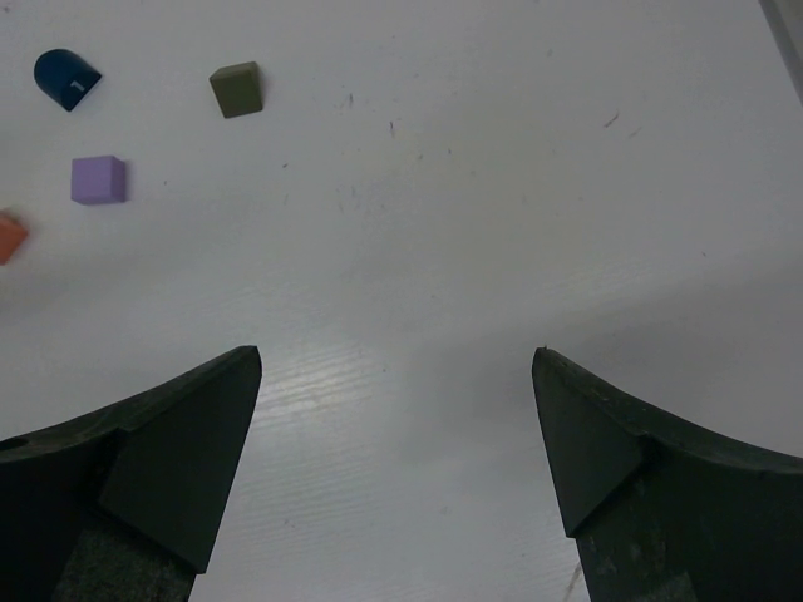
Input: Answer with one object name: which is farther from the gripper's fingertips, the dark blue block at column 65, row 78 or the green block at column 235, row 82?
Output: the dark blue block
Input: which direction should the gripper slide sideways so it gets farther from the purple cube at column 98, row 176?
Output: right
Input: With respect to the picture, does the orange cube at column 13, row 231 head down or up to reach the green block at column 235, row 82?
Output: up
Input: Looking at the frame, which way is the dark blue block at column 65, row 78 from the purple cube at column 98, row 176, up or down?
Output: up
